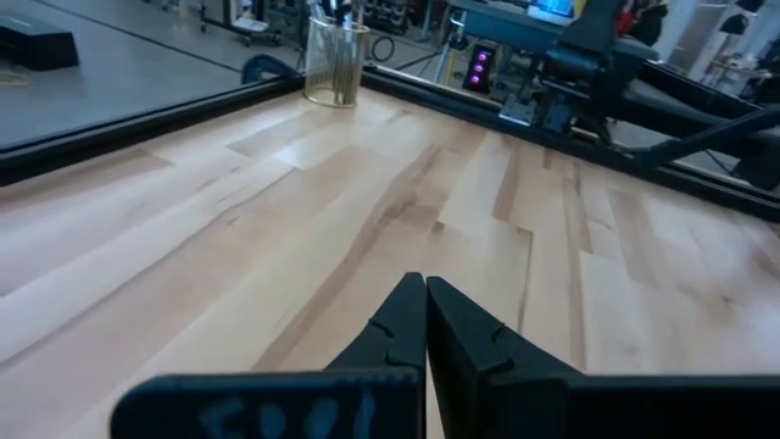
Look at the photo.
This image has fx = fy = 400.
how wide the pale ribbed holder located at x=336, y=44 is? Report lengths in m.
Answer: 0.076 m
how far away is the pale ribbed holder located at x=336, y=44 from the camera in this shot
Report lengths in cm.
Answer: 51.4 cm
